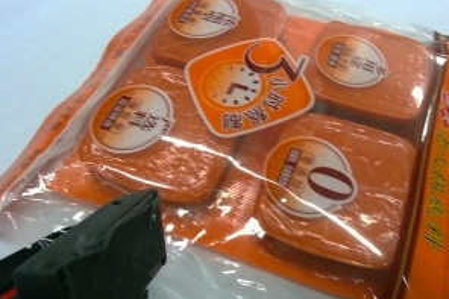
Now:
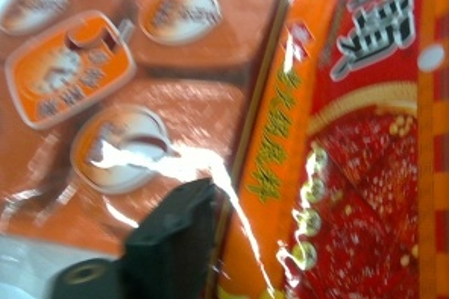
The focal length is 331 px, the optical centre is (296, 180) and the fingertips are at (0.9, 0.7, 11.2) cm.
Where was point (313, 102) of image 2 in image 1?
out of view
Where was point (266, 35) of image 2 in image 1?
[429, 99]
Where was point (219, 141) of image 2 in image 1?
[398, 190]
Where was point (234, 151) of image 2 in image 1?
[411, 200]
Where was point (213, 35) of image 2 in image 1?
[383, 88]
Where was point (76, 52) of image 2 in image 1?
[257, 74]
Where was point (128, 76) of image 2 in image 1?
[308, 108]
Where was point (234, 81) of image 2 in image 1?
[405, 135]
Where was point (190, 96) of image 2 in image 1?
[368, 141]
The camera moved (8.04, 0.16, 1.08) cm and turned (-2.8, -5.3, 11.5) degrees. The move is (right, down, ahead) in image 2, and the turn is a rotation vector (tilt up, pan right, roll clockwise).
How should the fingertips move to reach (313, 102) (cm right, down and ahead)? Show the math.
Match in image 1: out of view, so can't triangulate
Depth ≈ 12.5 cm
Right of the camera = (x - centre x) * depth / focal length = (313 - 296) * 12.5 / 331 = 0.6 cm
Down from the camera = (y - centre y) * depth / focal length = (102 - 180) * 12.5 / 331 = -2.9 cm
From the fingertips = (right, down, depth) - fingertips = (0.6, -2.9, 12.5) - (0.9, 0.7, 11.2) = (-0.3, -3.6, 1.3) cm
Between the fingers? no
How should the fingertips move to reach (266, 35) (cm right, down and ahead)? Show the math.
Match in image 1: (429, 99)
Lens distortion: small
Corrected for the turn = (429, 99) rotated by (2.8, 5.3, -11.5) degrees = (446, 48)
Shift in x = 446 - 266 = 180 px
Pixels from centre = 446 - 296 = 150 px
Depth = (focal length * move right - pixels from centre * move ahead) / shift = (331 * 8.04 - 150 * 1.08) / 180 = (2661.24 - 162) / 180 = 2499.24 / 180 = 13.9 cm
Right of the camera = (x - centre x) * depth / focal length = (266 - 296) * 13.9 / 331 = -1.3 cm
Down from the camera = (y - centre y) * depth / focal length = (35 - 180) * 13.9 / 331 = -6.1 cm
From the fingertips = (right, down, depth) - fingertips = (-1.3, -6.1, 13.9) - (0.9, 0.7, 11.2) = (-2.2, -6.8, 2.7) cm
Between the fingers? no
